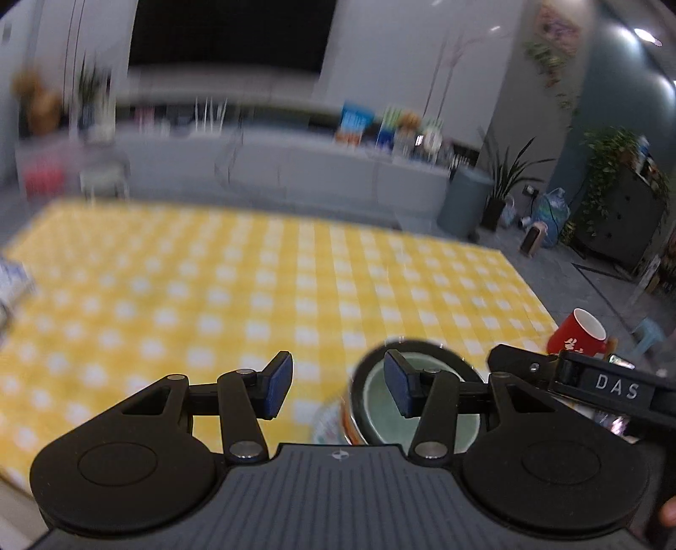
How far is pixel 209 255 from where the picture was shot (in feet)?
1.595

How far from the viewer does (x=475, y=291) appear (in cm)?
56.8

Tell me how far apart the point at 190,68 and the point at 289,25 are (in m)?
0.595

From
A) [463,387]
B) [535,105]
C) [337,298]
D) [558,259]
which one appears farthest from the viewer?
[558,259]

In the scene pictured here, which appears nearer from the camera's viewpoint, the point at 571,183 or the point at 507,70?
the point at 507,70

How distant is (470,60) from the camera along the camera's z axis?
1493 mm

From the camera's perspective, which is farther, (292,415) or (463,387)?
(292,415)

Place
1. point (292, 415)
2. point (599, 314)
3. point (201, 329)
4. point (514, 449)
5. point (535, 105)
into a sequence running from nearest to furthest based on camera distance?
point (514, 449) → point (292, 415) → point (201, 329) → point (599, 314) → point (535, 105)

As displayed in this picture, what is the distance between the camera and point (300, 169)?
1645 mm

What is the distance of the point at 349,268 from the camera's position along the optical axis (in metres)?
0.537

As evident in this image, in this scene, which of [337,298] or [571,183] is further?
[571,183]

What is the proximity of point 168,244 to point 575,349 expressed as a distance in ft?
2.304

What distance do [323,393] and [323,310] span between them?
137mm

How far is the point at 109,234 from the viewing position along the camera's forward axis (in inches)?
18.52

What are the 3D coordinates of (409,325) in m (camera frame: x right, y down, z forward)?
(0.103, 0.063, 0.452)

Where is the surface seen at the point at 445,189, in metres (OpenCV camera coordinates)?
(0.642, -0.561, 1.777)

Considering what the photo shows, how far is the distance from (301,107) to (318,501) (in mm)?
1939

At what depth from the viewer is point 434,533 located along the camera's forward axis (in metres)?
0.037

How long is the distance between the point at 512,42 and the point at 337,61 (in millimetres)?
1205

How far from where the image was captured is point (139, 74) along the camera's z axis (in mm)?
1330

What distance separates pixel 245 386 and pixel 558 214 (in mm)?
2529

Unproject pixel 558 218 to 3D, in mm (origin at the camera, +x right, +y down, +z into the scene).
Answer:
(1657, -486, 1923)

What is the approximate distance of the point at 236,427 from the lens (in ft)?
0.222
